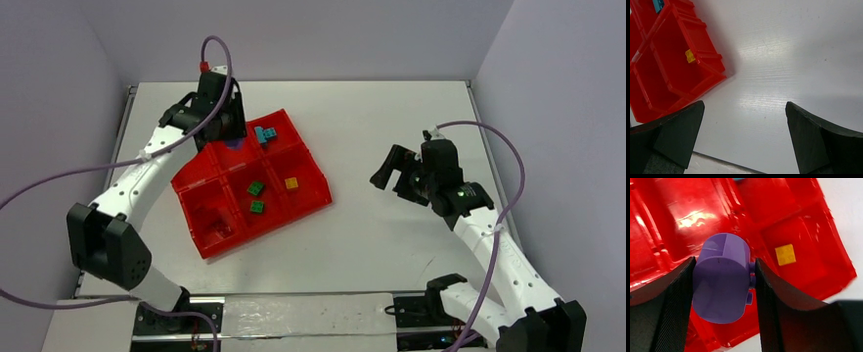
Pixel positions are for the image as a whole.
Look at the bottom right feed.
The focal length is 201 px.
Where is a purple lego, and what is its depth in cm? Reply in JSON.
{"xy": [722, 278], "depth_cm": 12.5}
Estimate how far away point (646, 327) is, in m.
0.06
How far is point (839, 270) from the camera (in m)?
0.33
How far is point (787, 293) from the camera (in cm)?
8.2
